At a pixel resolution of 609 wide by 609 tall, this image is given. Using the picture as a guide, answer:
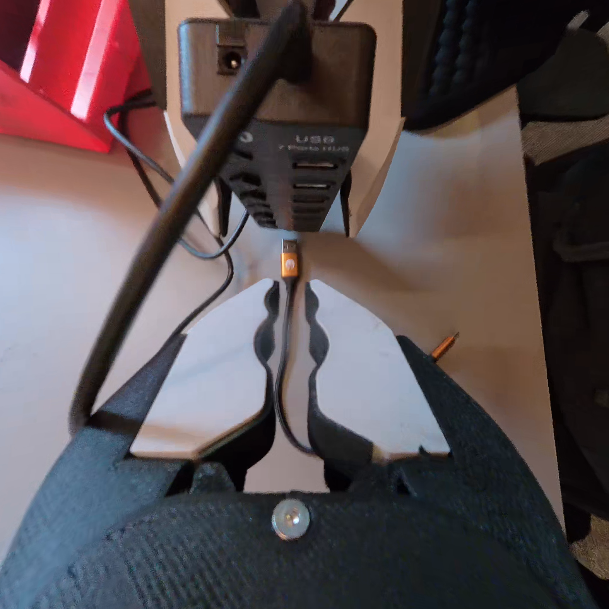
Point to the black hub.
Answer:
(277, 95)

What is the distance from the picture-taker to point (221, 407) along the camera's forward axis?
0.072m

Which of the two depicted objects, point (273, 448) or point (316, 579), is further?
point (273, 448)

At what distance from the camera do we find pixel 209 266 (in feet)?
0.821

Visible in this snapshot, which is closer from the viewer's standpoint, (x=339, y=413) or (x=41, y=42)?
(x=339, y=413)

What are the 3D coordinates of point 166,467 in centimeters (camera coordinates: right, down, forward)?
(-2.7, 3.2, 6.0)

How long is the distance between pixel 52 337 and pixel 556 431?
1.366ft

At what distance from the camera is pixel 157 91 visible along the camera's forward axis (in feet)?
0.390

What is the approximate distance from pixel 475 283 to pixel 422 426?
0.223 m

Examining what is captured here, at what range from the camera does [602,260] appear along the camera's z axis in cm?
22.7

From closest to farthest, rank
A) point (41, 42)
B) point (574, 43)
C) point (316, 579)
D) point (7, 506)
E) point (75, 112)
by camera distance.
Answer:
point (316, 579), point (75, 112), point (7, 506), point (41, 42), point (574, 43)

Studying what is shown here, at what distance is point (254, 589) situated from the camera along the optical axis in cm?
4.2

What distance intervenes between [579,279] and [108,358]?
30.6 centimetres

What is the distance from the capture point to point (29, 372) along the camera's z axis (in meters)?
0.236

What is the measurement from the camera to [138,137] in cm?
25.7

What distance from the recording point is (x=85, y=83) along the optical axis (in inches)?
8.03

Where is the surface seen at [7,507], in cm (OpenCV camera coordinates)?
(-22.4, 15.3, 22.5)

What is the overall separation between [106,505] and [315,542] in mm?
37
